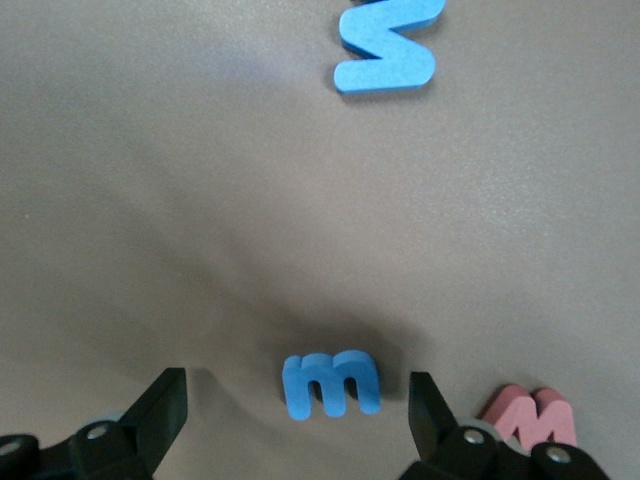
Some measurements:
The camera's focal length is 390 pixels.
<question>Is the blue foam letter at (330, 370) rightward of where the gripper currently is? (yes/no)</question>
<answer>Yes.</answer>
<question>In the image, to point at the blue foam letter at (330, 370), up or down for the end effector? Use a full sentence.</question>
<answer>In the camera picture, the vertical way to aim at the blue foam letter at (330, 370) is up.</answer>
